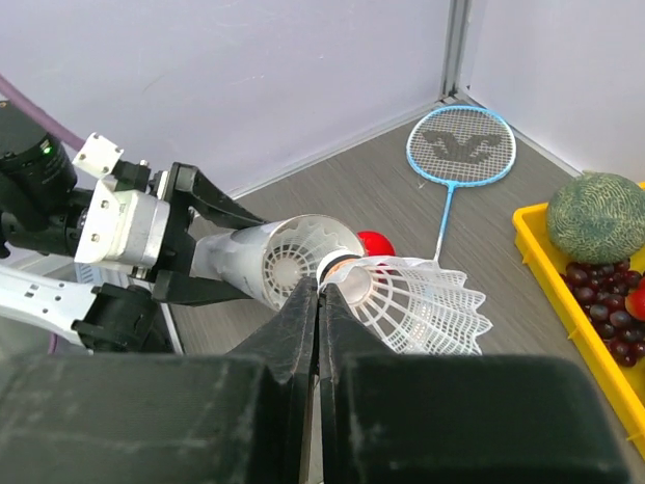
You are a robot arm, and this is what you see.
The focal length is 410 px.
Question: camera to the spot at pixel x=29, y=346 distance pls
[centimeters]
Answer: ~62.7 cm

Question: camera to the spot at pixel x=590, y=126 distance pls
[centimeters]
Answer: ~66.8 cm

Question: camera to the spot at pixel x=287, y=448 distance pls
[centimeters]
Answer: ~6.1 cm

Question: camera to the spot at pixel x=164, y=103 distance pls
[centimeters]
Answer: ~66.9 cm

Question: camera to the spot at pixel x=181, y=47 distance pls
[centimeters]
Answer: ~62.1 cm

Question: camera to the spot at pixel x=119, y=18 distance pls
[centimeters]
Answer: ~56.1 cm

